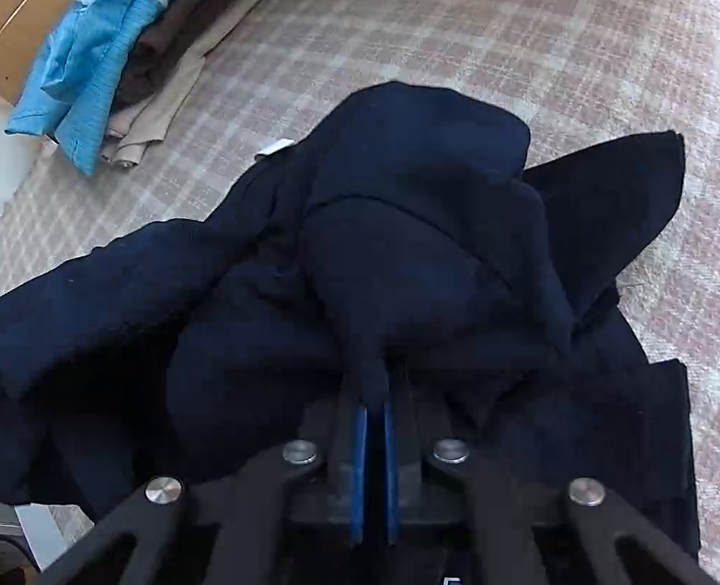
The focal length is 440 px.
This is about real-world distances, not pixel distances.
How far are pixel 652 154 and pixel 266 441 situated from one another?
0.188 meters

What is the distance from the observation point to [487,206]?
12.0cm

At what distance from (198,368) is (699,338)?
198 mm

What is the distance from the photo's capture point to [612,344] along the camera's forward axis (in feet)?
0.513

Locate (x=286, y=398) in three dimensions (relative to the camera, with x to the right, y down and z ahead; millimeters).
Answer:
(-22, 31, 127)

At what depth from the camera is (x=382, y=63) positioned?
279mm

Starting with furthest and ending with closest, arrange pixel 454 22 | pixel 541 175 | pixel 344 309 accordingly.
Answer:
pixel 454 22
pixel 541 175
pixel 344 309

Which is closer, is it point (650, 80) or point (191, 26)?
point (650, 80)

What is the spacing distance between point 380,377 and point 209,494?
0.048 metres

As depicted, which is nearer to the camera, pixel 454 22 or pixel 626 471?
pixel 626 471

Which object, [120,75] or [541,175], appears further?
[120,75]

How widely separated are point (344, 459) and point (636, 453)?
12.9 centimetres

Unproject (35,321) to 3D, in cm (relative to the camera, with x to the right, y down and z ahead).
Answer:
(-11.4, 1.3, 12.5)

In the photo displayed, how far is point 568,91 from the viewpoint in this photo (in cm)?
21.3

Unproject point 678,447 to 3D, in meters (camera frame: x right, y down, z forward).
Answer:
(0.121, 0.064, 0.130)

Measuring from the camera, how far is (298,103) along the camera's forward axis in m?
0.298

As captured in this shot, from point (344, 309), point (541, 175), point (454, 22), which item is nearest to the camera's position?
point (344, 309)

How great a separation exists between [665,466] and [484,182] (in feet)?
0.425

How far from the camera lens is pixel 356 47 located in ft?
0.971

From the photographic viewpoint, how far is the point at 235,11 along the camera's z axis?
36.0 centimetres

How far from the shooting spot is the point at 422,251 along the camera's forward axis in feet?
0.383

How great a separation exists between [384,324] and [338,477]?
0.146 ft

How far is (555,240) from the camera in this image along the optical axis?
16.3 centimetres
